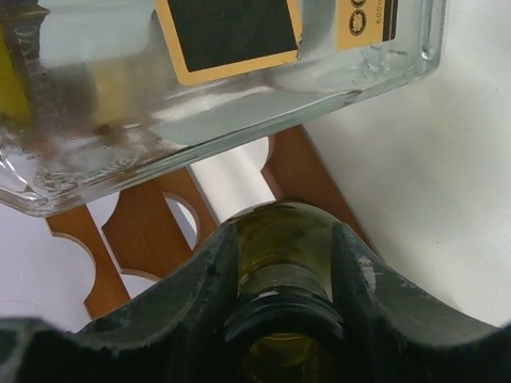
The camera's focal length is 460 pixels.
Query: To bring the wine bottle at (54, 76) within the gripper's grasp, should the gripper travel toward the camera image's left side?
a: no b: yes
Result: b
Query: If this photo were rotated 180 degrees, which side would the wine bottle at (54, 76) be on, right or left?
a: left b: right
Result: b
